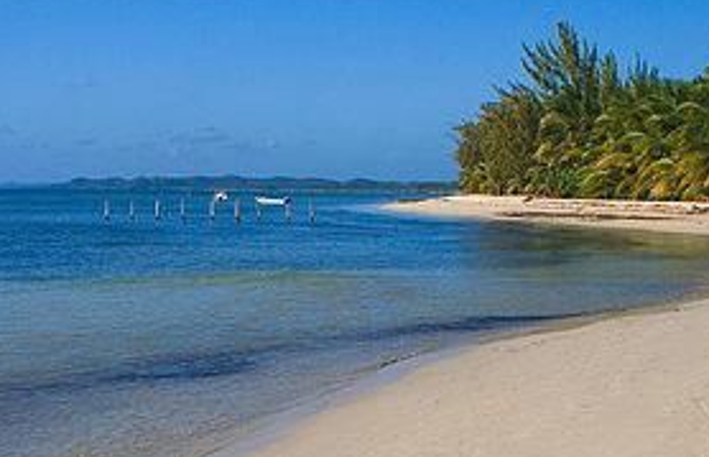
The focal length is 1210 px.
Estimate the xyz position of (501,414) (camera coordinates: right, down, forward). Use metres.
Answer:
(1.30, 1.65, 10.65)

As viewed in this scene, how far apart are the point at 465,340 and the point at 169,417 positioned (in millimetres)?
6471

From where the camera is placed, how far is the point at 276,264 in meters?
37.3

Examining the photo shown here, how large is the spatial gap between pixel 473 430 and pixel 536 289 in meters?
16.0

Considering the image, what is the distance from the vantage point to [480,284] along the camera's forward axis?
1089 inches

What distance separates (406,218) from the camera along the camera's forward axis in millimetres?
79308

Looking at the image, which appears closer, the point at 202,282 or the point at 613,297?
the point at 613,297

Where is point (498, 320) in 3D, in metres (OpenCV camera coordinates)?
(2.38, 1.53, 20.06)

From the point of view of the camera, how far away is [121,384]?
44.5ft

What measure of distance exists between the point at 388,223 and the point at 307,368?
5800 centimetres

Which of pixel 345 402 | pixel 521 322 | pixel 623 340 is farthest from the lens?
pixel 521 322

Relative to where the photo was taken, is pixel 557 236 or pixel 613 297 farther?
pixel 557 236

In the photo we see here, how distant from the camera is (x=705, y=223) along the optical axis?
4920cm

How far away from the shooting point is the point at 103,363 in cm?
1526

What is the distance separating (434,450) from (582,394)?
2.66 metres

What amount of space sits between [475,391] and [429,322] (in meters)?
7.85

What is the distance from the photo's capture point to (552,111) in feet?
256

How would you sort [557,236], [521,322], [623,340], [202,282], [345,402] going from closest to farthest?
[345,402] → [623,340] → [521,322] → [202,282] → [557,236]

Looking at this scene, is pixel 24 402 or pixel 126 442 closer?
pixel 126 442

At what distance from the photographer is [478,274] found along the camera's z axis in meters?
30.8

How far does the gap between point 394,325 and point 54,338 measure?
5.36 m

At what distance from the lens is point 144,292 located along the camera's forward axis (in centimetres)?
2674

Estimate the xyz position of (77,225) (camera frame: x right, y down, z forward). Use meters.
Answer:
(-17.61, -0.13, 76.72)
